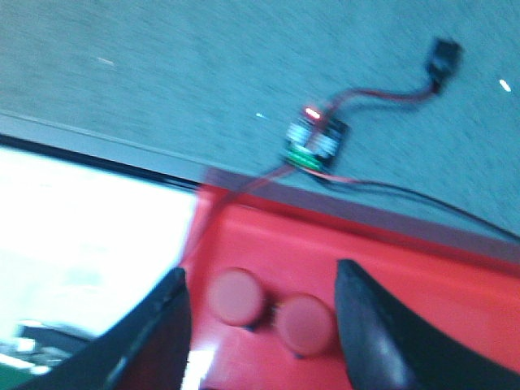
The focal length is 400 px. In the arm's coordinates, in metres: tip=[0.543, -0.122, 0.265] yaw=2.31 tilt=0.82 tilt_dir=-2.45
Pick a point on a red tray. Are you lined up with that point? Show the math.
Red tray: pixel (423, 301)
Where the gripper would land, going straight down: (251, 354)
Gap right in the image ≈ 0.144 m
Gap up in the image ≈ 0.041 m
Image right, in the arm's axes = (cos(yaw), sin(yaw)) = (cos(2.31), sin(2.31)) = (-0.674, 0.739)
Image up, in the arm's axes = (-sin(yaw), cos(yaw)) = (-0.739, -0.674)
Move = gap right × image right + gap up × image up = 0.144 × (-0.674, 0.739) + 0.041 × (-0.739, -0.674) = (-0.127, 0.079) m
New position = tip + move = (0.543, -0.122) + (-0.127, 0.079) = (0.416, -0.043) m
Distance to move = √((-0.127)² + 0.079²) = 0.150 m
Lined up (within 0.02 m)? 0.150 ≥ 0.02, so no
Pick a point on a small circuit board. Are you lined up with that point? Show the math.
Small circuit board: pixel (316, 144)
Where the gripper would land, going straight down: (251, 354)
Gap right in the image ≈ 0.042 m
Gap up in the image ≈ 0.124 m
Image right, in the arm's axes = (cos(yaw), sin(yaw)) = (cos(2.31), sin(2.31)) = (-0.674, 0.739)
Image up, in the arm's axes = (-sin(yaw), cos(yaw)) = (-0.739, -0.674)
Move = gap right × image right + gap up × image up = 0.042 × (-0.674, 0.739) + 0.124 × (-0.739, -0.674) = (-0.120, -0.053) m
New position = tip + move = (0.543, -0.122) + (-0.120, -0.053) = (0.423, -0.175) m
Distance to move = √((-0.120)² + (-0.053)²) = 0.131 m
Lined up (within 0.02 m)? 0.131 ≥ 0.02, so no
